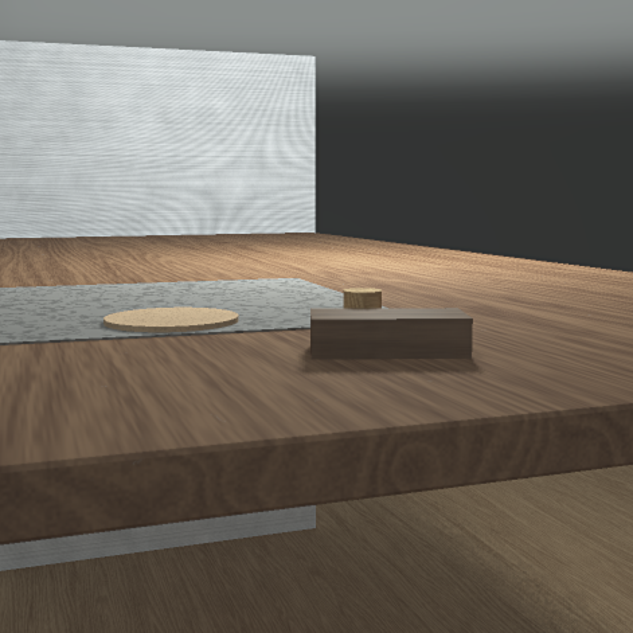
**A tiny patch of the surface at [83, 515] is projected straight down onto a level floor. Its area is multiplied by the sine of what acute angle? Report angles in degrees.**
0

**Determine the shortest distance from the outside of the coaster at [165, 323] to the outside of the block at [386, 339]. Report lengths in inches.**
3.4

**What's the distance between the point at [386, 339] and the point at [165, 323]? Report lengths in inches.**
6.8

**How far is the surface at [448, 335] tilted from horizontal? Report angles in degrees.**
90

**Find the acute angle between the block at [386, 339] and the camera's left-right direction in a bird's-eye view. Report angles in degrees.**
1

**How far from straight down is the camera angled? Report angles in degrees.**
82

